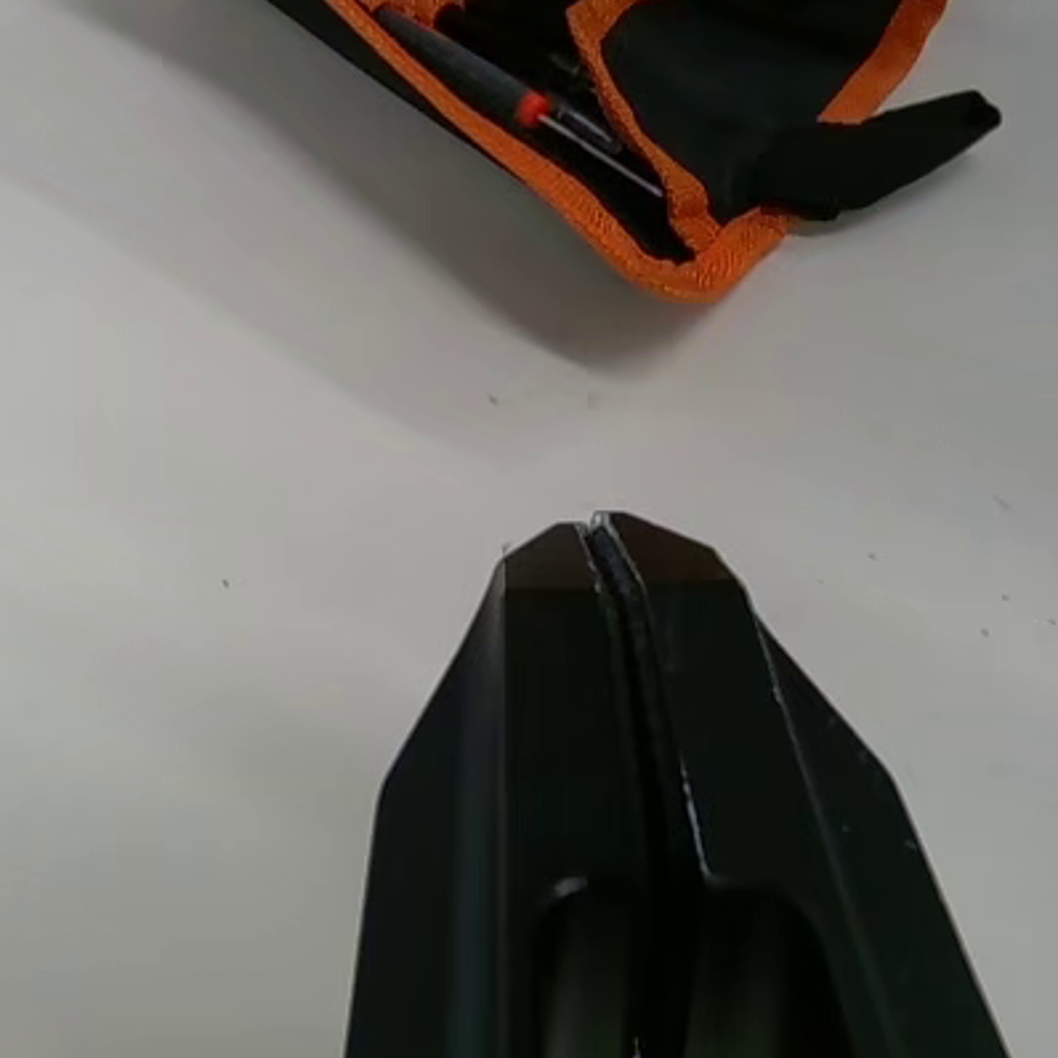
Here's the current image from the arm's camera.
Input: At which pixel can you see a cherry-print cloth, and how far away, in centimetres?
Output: The camera can't see the cherry-print cloth from here.
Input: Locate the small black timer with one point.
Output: I can't spot any small black timer.
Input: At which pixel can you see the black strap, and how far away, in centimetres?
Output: (862,144), 21.4 cm
